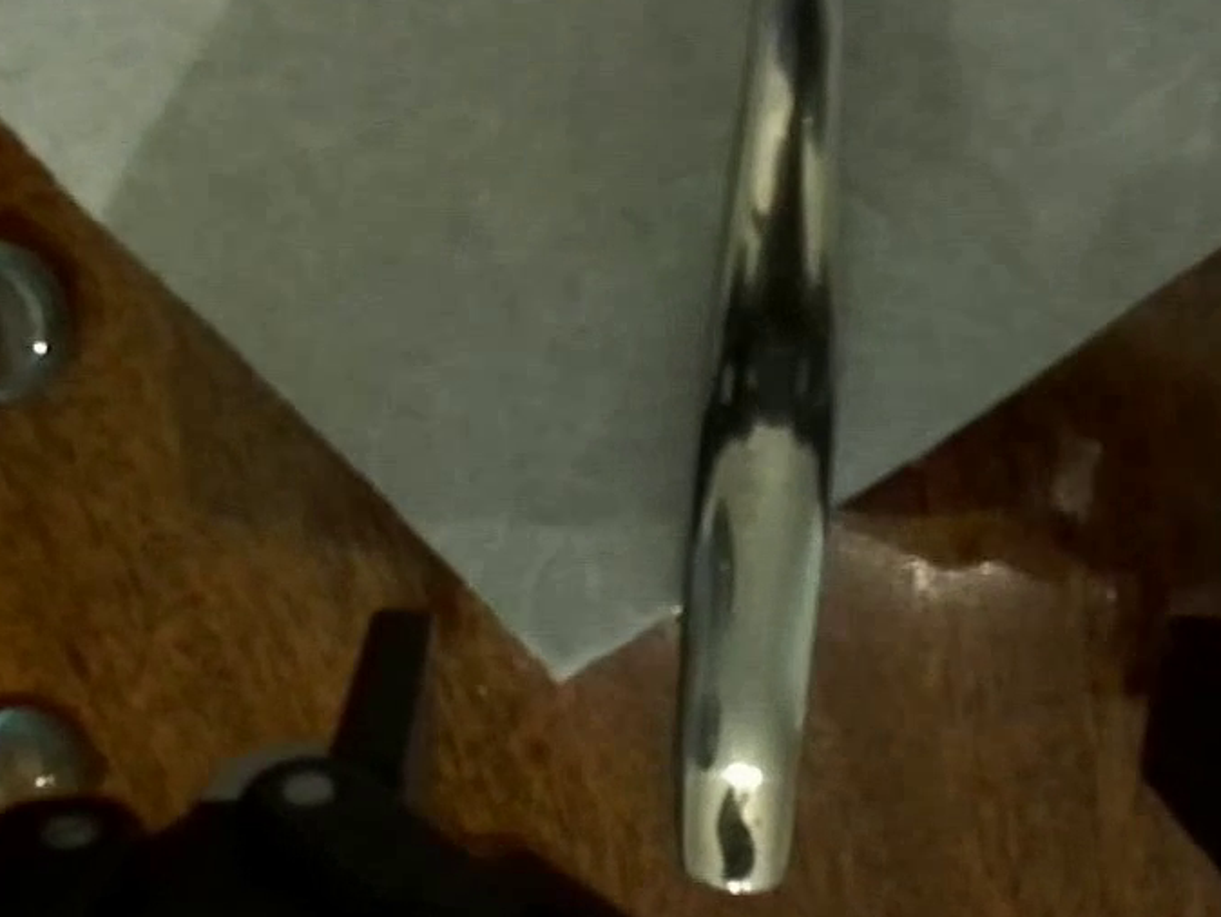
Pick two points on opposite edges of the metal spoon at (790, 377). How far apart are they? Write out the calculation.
Actual size ≈ 1.3 cm
Edge pixels: (716, 369), (833, 382)
Apparent size = sqrt((833 - 716)^2 + (382 - 369)^2) = 118 px
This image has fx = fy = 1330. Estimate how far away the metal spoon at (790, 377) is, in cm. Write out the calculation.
Distance = focal length * actual size / apparent size = 1330 * 1.3 / 118 = 14.7 cm
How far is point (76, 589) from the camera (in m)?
0.17
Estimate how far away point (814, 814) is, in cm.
17.8
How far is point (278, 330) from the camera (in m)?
0.16
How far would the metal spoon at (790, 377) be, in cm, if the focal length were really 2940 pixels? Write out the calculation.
Distance = focal length * actual size / apparent size = 2940 * 1.3 / 118 = 32.4 cm
